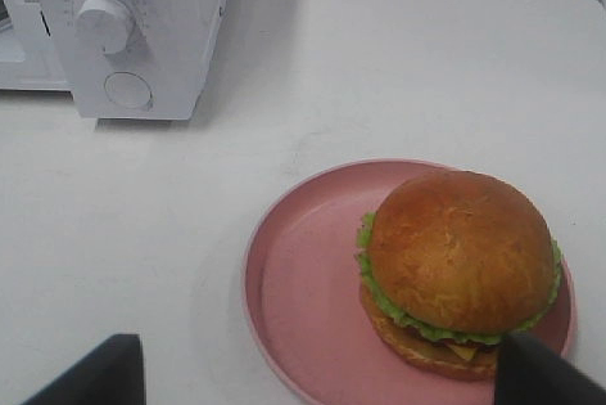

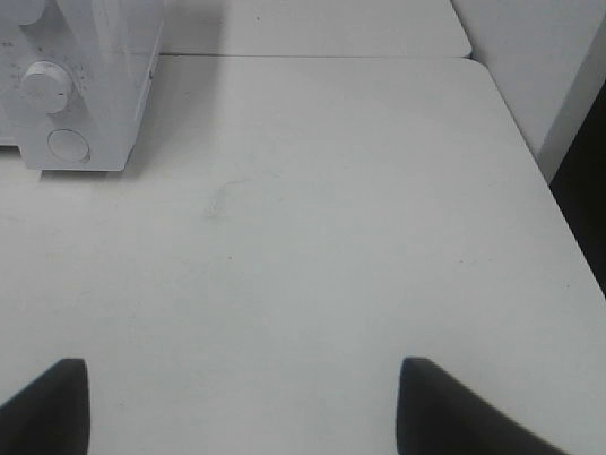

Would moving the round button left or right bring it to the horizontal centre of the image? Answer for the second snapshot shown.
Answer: right
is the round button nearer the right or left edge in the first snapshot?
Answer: left
